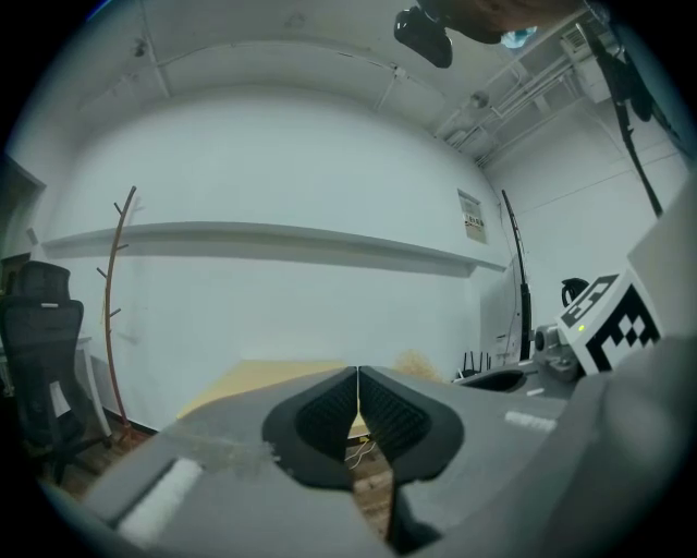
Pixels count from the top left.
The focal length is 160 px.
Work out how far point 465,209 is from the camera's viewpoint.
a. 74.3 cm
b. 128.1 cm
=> b
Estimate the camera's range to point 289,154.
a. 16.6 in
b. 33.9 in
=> b
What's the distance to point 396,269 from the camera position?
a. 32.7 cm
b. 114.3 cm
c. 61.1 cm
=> b
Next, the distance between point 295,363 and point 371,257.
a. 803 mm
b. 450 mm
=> a
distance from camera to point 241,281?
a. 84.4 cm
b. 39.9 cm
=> a
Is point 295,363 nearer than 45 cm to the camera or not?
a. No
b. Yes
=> a
